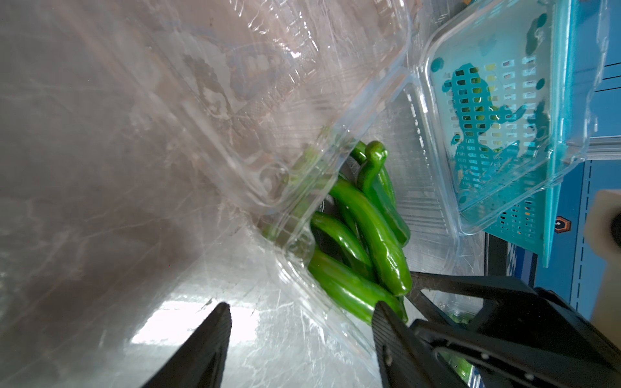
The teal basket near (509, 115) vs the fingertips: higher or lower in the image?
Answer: In the image, the teal basket near (509, 115) appears higher than the fingertips.
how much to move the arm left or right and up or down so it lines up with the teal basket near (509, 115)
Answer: I'd say 212 millimetres to the right and 52 millimetres up.
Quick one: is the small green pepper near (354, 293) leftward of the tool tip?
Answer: No.
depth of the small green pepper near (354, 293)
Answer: 124 millimetres from the camera.
